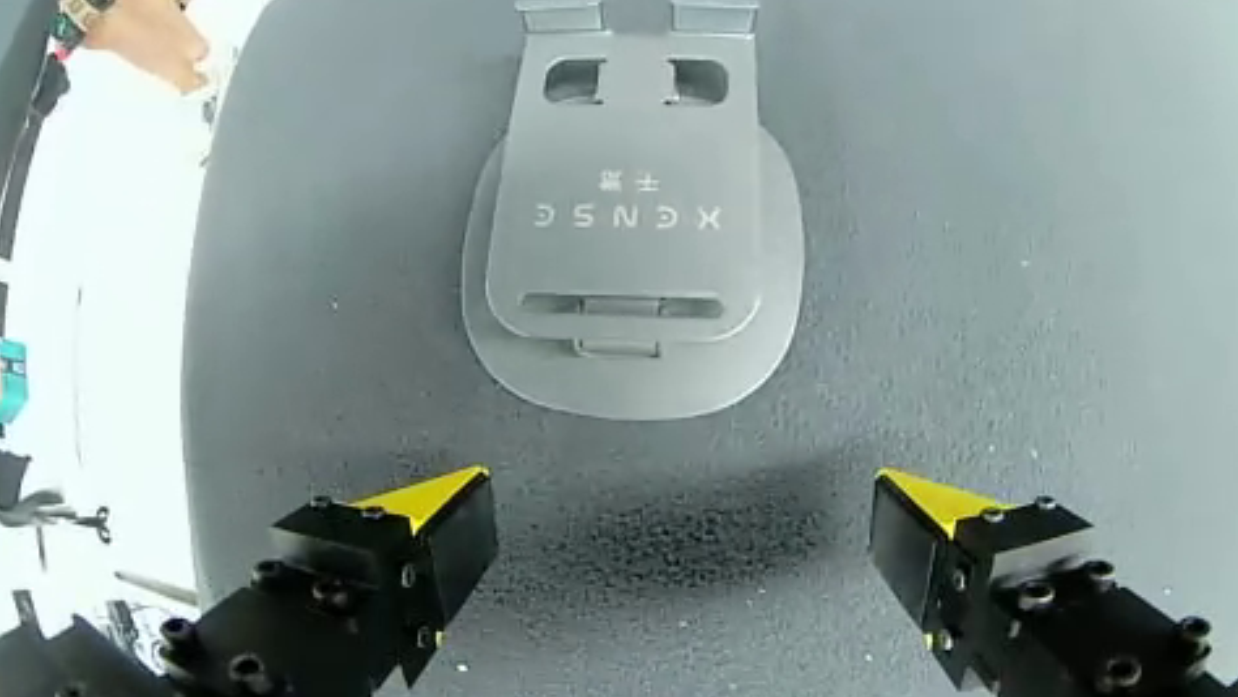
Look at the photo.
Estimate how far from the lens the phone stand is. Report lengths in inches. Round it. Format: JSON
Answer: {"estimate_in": 5}
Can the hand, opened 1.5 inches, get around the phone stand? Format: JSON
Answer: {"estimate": false}
